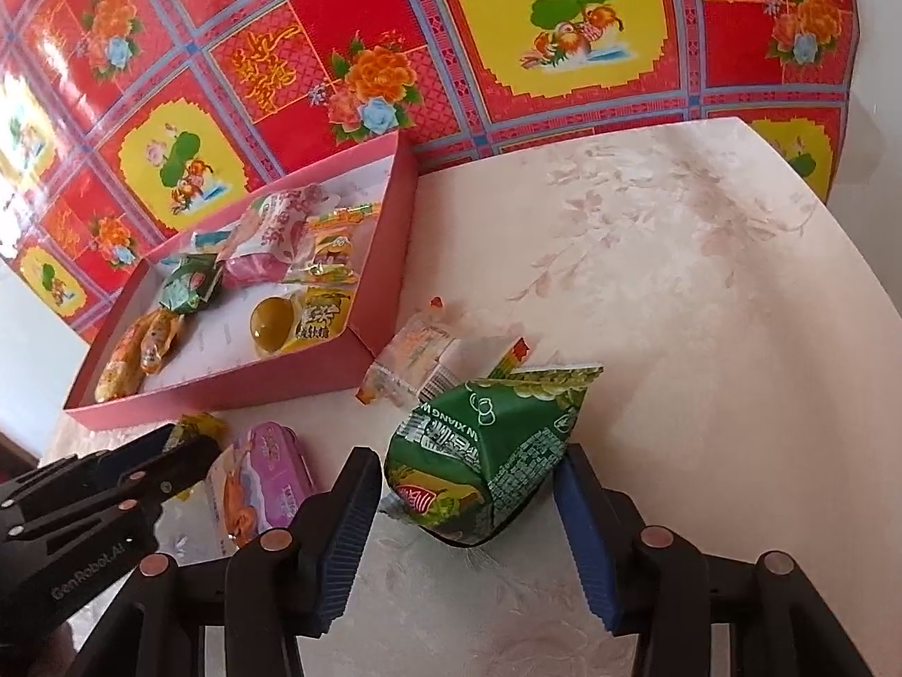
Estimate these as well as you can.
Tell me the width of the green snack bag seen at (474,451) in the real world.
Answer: 3.4 centimetres
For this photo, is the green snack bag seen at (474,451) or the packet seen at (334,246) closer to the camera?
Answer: Pretty sure it's the green snack bag.
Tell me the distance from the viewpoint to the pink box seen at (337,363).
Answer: Around 15.8 centimetres.
